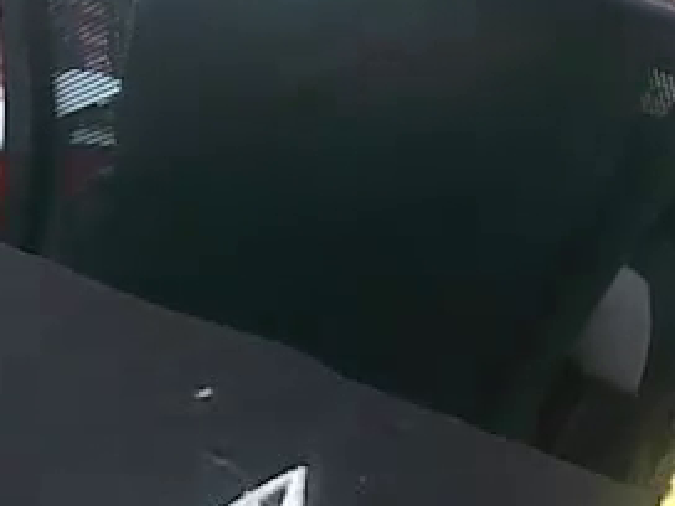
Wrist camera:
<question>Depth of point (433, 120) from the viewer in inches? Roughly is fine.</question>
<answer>26 inches</answer>
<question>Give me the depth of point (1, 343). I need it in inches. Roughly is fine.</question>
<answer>18 inches</answer>
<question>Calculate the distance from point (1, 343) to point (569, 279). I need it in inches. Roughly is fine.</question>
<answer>15 inches</answer>
